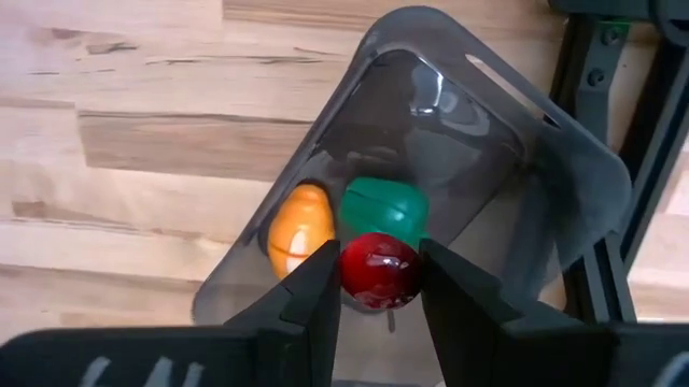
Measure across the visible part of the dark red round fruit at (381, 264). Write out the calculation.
True span ≈ 2.0 cm
Edge pixels: (381, 233), (381, 307)
Span in the image = 307 - 233 = 74 px
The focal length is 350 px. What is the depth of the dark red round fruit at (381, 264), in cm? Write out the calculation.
Distance from the camera = focal length * true span / span in the image = 350 * 2.0 / 74 = 9.5 cm
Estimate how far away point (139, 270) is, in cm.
27.4
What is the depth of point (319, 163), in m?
0.24
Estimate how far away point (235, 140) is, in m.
0.23
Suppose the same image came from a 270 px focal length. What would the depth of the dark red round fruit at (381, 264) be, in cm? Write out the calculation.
Distance from the camera = focal length * true span / span in the image = 270 * 2.0 / 74 = 7.3 cm
